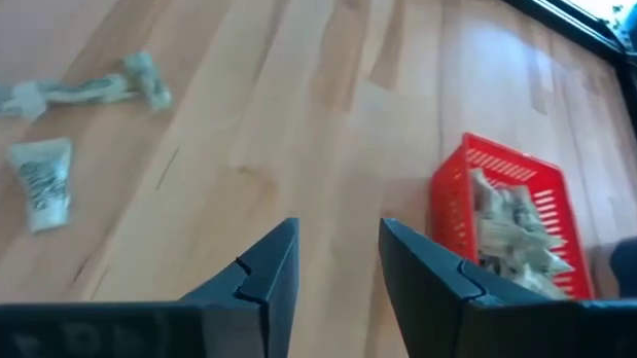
What's the length of the vector from the spot at 538,165 to the spot at 327,206 in centimeters? Use a full sentence. -> The straight-line distance between the spot at 538,165 and the spot at 327,206 is 19.0 centimeters.
Tell me the distance from the viewpoint to the spot at 142,236. Give it in centimeters. Use a full sentence. -> Seen from the camera, the spot at 142,236 lies at a depth of 20.4 centimeters.
From where the camera stands, is the spot at 538,165 or the spot at 543,20 closer? Use a full sentence. -> Out of the spot at 538,165 and the spot at 543,20, closest to the camera is the spot at 538,165.
Tell which is farther away: the spot at 256,65 or the spot at 198,176. Use a full sentence. -> Between the spot at 198,176 and the spot at 256,65, the one that lies farther from the camera is the spot at 256,65.
Estimate the distance from the camera to the spot at 185,126. Give it in centimeters. Use a full sentence. -> The camera sees the spot at 185,126 at a depth of 24.3 centimeters.
Please determine how far apart the spot at 185,126 and the spot at 198,176 are. Give it in centimeters. Use a full sentence. -> The segment joining the spot at 185,126 and the spot at 198,176 has a length of 4.1 centimeters.
Estimate the real-world distance between the spot at 142,236 and the spot at 543,20. Give it in centimeters. Use a full sentence. -> Going straight from the spot at 142,236 to the spot at 543,20 covers 63.1 centimeters.
How far away does the spot at 327,206 sit from the point where this was shot in centimeters? Use a full sentence. -> The camera sees the spot at 327,206 at a depth of 26.1 centimeters.
